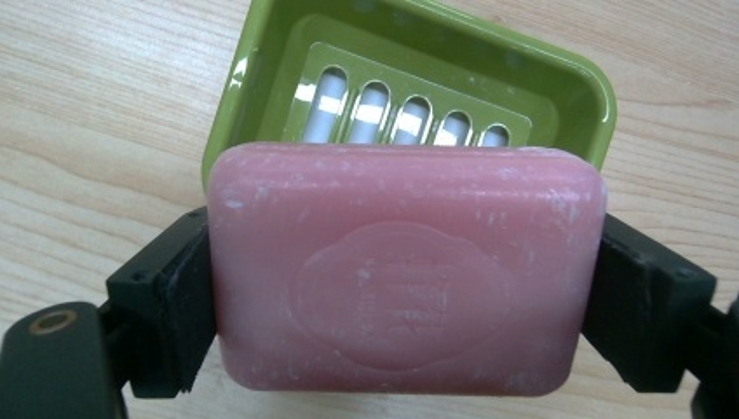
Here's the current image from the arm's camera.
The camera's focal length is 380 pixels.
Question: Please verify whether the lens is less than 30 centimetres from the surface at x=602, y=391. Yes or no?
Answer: Yes

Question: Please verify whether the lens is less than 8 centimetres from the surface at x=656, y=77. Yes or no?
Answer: No

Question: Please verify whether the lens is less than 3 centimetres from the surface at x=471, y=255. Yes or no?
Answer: No

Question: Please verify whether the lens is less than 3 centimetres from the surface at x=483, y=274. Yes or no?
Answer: No

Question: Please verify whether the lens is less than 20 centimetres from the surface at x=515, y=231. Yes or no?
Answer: Yes

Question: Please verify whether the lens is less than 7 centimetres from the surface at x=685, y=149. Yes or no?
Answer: No

